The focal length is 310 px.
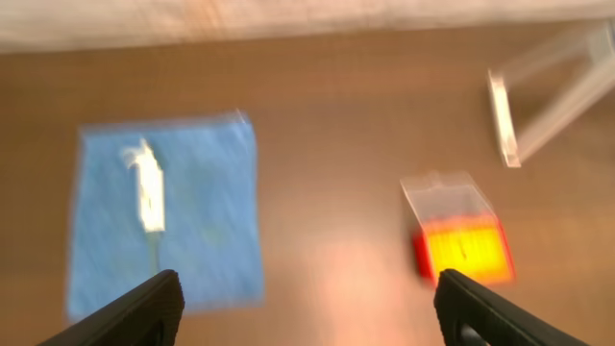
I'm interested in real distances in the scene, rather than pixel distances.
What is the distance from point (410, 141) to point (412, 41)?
0.216 metres

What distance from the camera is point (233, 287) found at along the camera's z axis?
19.03 inches

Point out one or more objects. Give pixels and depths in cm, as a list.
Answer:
- pipette (147,195): 51.2 cm
- cloth (203,231): 50.3 cm

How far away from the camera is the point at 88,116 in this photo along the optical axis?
0.546m

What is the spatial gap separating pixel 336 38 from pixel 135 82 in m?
0.389

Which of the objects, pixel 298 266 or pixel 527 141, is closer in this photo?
pixel 298 266

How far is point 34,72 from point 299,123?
492 millimetres

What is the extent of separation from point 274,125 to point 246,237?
0.664 feet

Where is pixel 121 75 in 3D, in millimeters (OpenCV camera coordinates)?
(-331, -182, 571)

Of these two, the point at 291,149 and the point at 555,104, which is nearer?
the point at 291,149

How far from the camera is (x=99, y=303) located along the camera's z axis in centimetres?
46.7

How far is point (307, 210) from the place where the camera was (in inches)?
20.56

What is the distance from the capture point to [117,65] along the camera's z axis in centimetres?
57.5

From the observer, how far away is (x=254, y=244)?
50.2 cm

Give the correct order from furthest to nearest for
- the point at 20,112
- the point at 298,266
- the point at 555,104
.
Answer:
the point at 555,104, the point at 20,112, the point at 298,266

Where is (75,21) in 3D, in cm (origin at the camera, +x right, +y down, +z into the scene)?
(-40.5, -27.4, 55.3)

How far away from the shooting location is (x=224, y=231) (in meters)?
0.505

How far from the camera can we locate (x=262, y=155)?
544 mm
